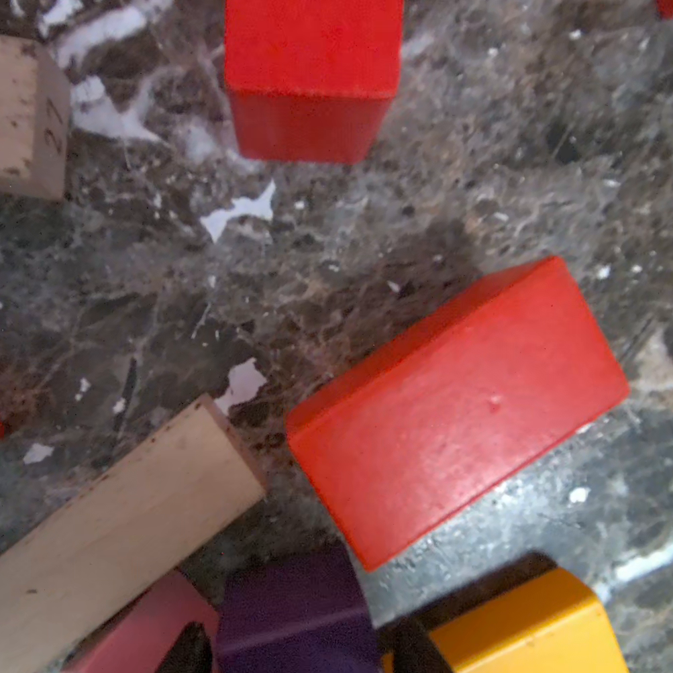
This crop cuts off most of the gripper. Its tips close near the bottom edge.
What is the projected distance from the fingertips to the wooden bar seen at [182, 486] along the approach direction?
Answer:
Approx. 1.5 centimeters.
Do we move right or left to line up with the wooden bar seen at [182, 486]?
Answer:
That's left.
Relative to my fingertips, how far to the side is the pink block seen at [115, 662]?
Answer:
Something like 3.9 centimeters left.
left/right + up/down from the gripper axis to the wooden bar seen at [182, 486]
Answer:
Move 2.5 centimeters left and 2.7 centimeters up.
